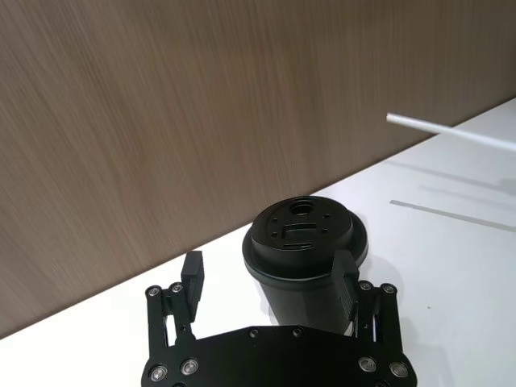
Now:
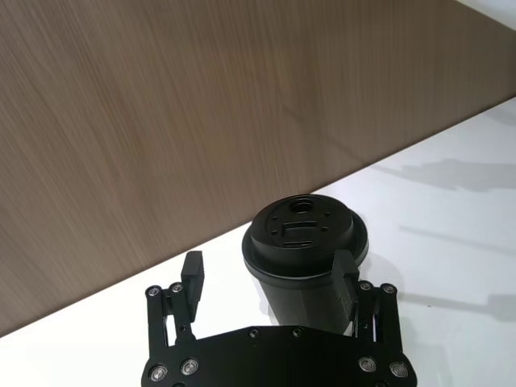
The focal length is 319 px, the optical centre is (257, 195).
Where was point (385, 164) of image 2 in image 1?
[385, 165]
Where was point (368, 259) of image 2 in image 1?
[368, 259]
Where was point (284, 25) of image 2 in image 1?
[284, 26]
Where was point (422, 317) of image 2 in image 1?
[422, 318]
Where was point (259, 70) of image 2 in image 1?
[259, 71]
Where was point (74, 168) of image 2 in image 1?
[75, 170]
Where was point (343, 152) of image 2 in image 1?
[344, 153]
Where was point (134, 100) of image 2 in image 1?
[134, 101]
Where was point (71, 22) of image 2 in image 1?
[72, 24]
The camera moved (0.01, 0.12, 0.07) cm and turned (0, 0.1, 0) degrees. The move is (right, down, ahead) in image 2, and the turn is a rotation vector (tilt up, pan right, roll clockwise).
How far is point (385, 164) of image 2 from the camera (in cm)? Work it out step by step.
Same point in image 1: (385, 165)
Lens distortion: small
Corrected for the turn = (385, 165) rotated by (0, -0.1, 0) degrees = (384, 165)
Disparity in x = 384 − 385 = -1 px, too small to triangulate
Depth ≈ 47.7 cm
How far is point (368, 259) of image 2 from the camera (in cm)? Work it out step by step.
Same point in image 1: (368, 259)
Lens distortion: small
Corrected for the turn = (368, 259) rotated by (0, -0.1, 0) degrees = (367, 259)
Disparity in x = 367 − 368 = -1 px, too small to triangulate
Depth ≈ 32.0 cm
